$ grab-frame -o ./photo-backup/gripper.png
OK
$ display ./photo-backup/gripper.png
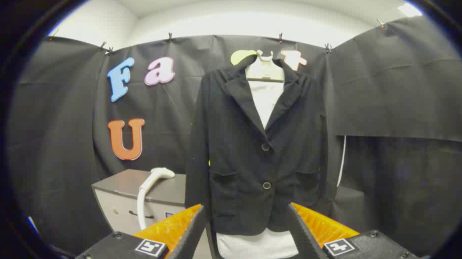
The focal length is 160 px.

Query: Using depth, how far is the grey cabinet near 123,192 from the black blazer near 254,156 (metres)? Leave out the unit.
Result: 0.509
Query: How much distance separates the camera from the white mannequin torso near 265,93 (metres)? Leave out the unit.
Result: 0.483
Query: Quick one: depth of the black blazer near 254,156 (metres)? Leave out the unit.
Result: 0.432
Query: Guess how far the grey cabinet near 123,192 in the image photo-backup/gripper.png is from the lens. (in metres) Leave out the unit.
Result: 0.463
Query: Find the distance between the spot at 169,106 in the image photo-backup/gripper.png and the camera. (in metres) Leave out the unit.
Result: 0.924
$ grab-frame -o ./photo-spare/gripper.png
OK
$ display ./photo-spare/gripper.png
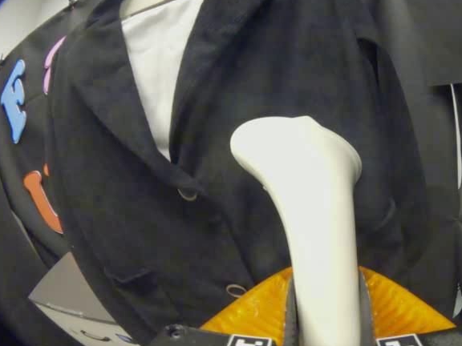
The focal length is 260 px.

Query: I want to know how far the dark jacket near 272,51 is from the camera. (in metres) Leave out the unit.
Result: 0.203
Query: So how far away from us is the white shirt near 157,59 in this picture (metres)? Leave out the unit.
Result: 0.231
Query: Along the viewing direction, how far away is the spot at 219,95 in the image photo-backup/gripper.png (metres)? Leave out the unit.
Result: 0.462
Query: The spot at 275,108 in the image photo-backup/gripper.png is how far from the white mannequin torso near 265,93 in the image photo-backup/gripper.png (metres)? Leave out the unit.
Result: 0.067
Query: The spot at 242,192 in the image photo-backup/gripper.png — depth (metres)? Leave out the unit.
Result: 0.417
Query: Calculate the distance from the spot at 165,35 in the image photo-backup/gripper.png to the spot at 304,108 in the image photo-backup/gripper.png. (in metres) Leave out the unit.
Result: 1.148
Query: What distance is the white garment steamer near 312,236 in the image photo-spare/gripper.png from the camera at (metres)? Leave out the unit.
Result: 0.115
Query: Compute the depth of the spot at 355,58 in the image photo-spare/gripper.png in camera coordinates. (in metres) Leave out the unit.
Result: 0.189
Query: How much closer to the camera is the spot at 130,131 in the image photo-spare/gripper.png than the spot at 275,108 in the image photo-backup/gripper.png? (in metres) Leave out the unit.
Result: 0.251
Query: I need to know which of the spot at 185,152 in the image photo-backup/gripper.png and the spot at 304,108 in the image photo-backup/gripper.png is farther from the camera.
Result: spot at 185,152 in the image photo-backup/gripper.png
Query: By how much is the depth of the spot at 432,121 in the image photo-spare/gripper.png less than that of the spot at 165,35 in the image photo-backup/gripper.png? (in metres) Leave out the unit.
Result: 0.388
